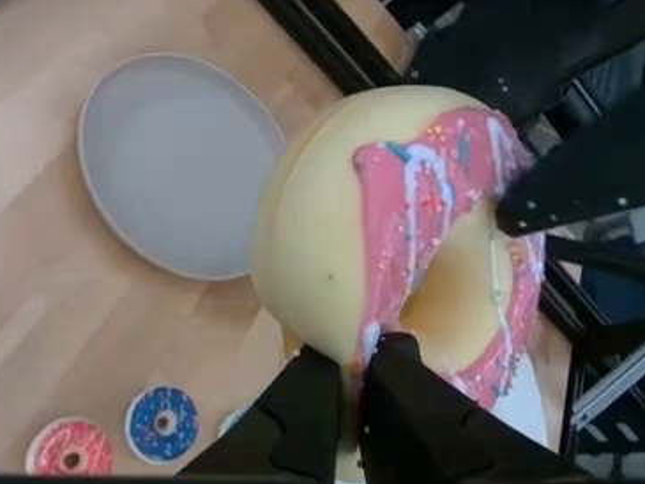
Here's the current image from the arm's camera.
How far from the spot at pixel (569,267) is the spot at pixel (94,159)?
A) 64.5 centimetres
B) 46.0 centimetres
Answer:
A
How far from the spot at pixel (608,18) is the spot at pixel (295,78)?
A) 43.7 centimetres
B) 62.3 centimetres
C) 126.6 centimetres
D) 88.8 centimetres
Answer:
A
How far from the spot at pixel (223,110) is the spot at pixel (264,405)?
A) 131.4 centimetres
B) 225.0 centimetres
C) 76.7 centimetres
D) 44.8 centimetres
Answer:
D
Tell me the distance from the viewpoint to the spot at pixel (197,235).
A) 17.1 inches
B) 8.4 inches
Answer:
A
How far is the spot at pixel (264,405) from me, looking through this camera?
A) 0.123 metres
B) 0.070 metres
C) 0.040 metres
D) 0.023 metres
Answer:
B
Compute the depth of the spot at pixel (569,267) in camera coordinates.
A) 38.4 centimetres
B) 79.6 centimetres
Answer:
B
